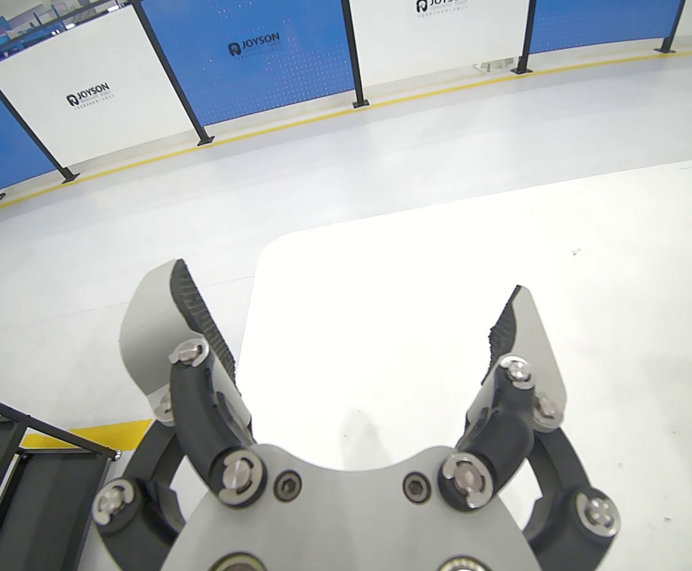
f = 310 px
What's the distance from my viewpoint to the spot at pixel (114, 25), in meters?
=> 1.892m
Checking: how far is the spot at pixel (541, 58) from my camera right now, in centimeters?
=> 244.1cm
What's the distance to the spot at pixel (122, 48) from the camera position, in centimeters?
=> 199.7cm
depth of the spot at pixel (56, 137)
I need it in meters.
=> 2.332m
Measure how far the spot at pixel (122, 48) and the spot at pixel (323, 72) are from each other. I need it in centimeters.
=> 144.9cm
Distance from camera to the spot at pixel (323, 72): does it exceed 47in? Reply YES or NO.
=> YES
